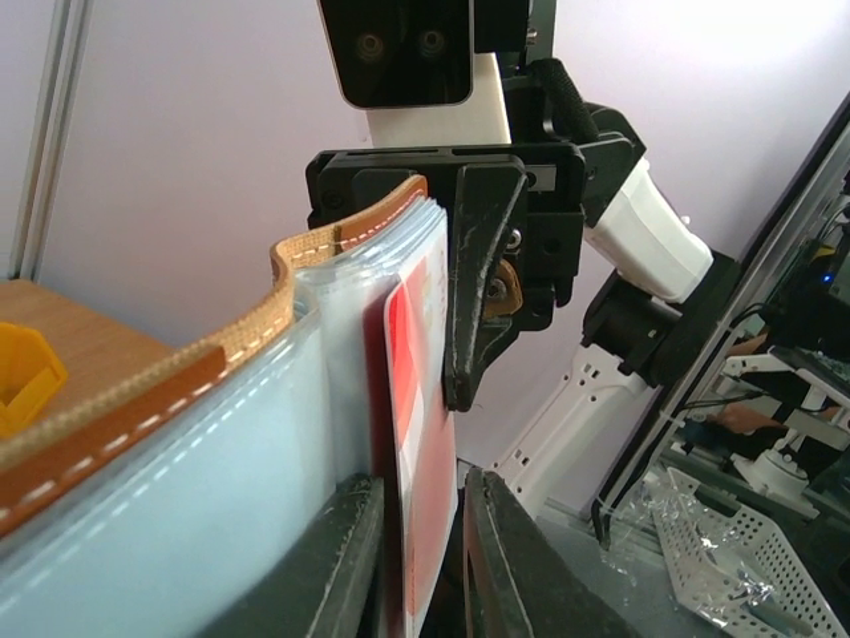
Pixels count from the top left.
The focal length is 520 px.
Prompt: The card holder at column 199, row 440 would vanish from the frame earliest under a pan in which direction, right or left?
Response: right

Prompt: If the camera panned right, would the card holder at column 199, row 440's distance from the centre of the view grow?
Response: yes

